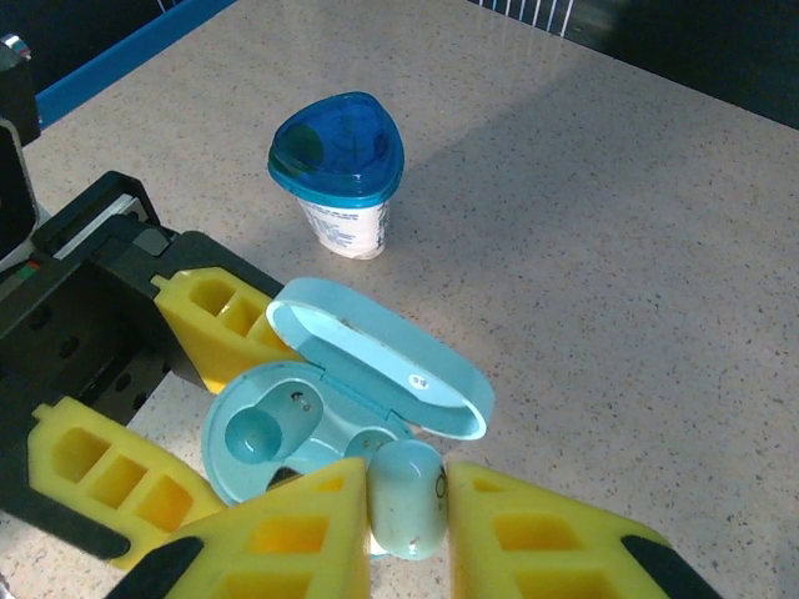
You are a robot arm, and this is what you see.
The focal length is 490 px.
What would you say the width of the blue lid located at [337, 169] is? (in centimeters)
approximately 9.3 centimeters
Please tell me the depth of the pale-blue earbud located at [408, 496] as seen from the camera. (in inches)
approximately 3.3 inches
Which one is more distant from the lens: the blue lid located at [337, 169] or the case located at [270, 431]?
the blue lid
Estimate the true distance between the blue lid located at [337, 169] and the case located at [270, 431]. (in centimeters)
approximately 25.1 centimeters
